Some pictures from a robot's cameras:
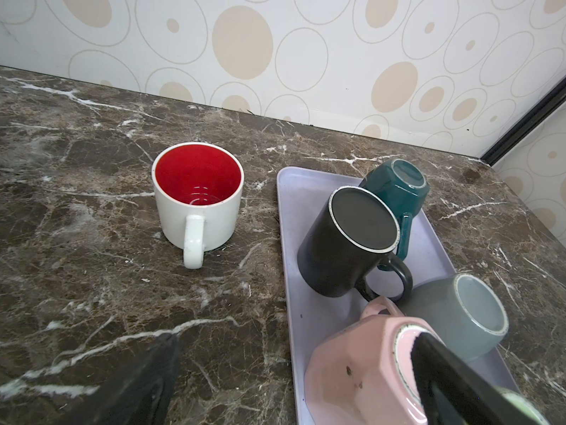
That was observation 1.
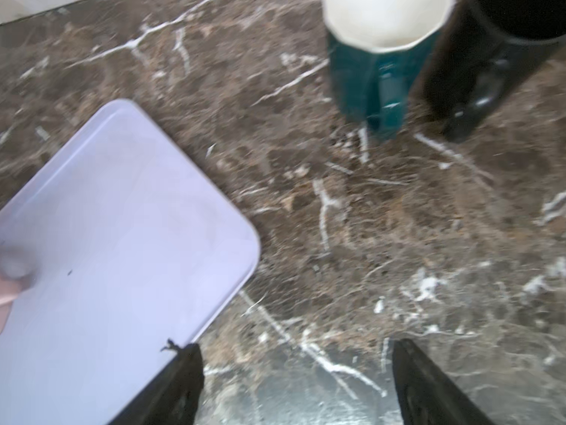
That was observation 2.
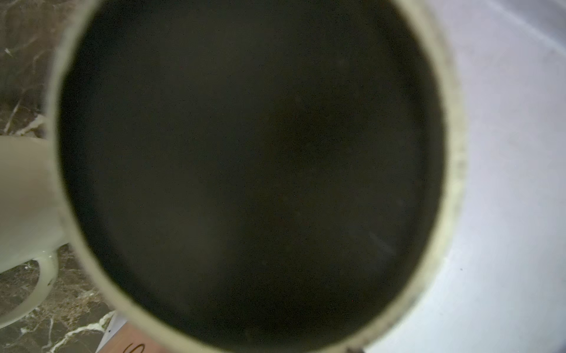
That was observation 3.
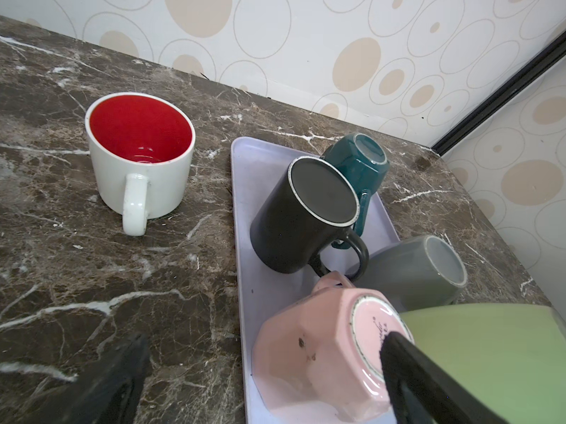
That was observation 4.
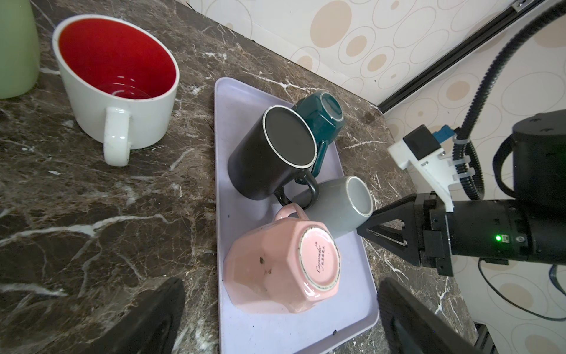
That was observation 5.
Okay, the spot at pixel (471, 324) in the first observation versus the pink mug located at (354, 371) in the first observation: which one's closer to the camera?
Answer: The pink mug located at (354, 371) in the first observation
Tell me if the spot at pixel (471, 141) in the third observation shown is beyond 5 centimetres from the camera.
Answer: Yes
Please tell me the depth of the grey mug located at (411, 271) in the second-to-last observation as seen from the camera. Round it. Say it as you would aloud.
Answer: Twenty-four centimetres
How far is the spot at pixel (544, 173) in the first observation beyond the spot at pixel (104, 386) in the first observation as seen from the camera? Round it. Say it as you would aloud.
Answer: Fifty-two centimetres
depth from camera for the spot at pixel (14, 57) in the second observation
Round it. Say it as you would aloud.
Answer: Thirty-nine centimetres
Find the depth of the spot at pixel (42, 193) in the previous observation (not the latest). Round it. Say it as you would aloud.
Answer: Twenty centimetres
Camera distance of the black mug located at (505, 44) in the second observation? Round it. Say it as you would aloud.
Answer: Sixteen centimetres
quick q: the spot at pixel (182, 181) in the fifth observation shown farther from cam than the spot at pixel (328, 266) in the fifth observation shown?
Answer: Yes
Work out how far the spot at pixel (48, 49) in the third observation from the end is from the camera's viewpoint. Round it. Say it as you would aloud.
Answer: Fifteen centimetres
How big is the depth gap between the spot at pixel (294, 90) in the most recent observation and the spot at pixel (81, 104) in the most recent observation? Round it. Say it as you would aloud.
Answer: Thirty centimetres
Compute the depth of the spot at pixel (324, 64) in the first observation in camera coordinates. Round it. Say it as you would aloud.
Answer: Forty-six centimetres
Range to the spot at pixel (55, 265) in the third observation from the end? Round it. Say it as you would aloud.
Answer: Fifteen centimetres
